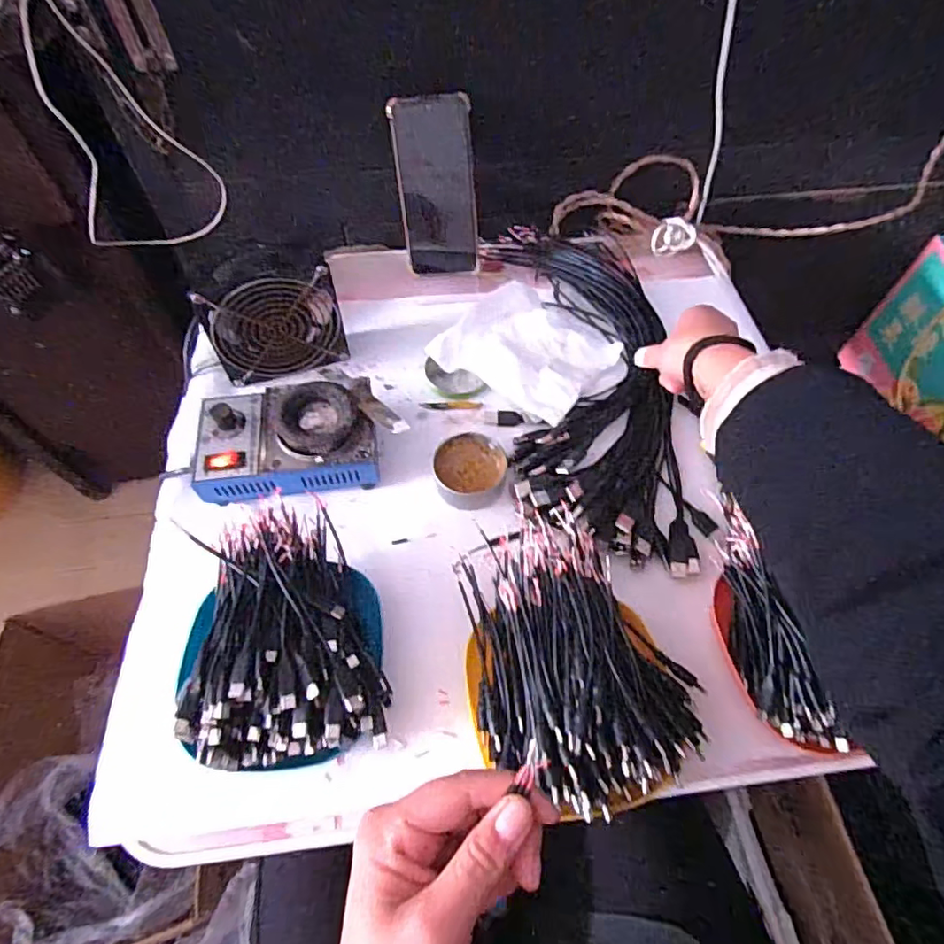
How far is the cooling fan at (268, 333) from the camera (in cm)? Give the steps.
Opposite edges: (210, 342), (339, 310)
Actual size across the line of sight ~ 12.3 cm
Size in the image = sqrt((339 - 210)**2 + (342 - 310)**2) = 133 px
Focal length ~ 560 px
Distance from the camera = focal length * actual size / size in the image = 560 * 12.3 / 133 = 51.8 cm
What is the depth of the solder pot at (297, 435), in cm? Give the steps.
Opposite edges: (194, 451), (376, 431)
Actual size across the line of sight ~ 16.1 cm
Size in the image = sqrt((376 - 194)**2 + (451 - 431)**2) = 183 px
Distance from the camera = focal length * actual size / size in the image = 560 * 16.1 / 183 = 49.3 cm
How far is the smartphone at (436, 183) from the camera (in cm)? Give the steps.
Opposite edges: (426, 95), (443, 273)
Actual size across the line of sight ~ 18.6 cm
Size in the image = sqrt((443 - 426)**2 + (273 - 95)**2) = 179 px
Distance from the camera = focal length * actual size / size in the image = 560 * 18.6 / 179 = 58.2 cm
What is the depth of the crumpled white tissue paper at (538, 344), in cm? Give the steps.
Opposite edges: (474, 303), (608, 388)
Actual size across the line of sight ~ 16.0 cm
Size in the image = sqrt((608 - 474)**2 + (388 - 303)**2) = 159 px
Distance from the camera = focal length * actual size / size in the image = 560 * 16.0 / 159 = 56.4 cm
